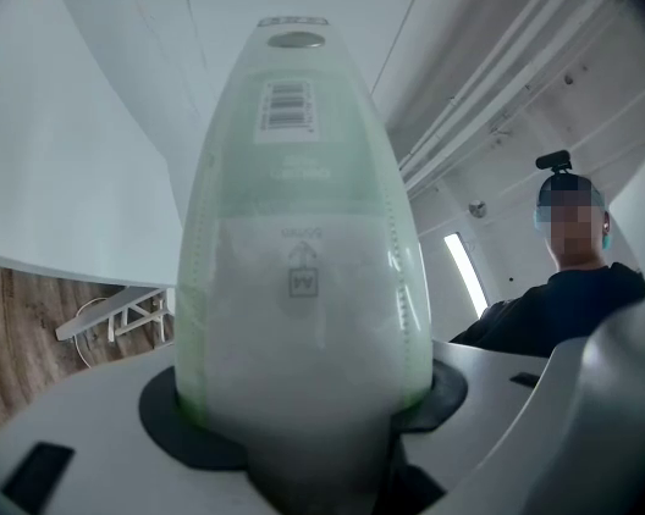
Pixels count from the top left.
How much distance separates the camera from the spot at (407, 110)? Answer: about 54.3 inches
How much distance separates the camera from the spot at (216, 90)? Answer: about 21.8 inches
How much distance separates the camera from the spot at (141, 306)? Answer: about 36.2 inches
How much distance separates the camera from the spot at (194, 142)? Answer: about 29.5 inches
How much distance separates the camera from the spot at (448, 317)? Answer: about 85.8 inches
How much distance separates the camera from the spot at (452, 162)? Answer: about 61.7 inches
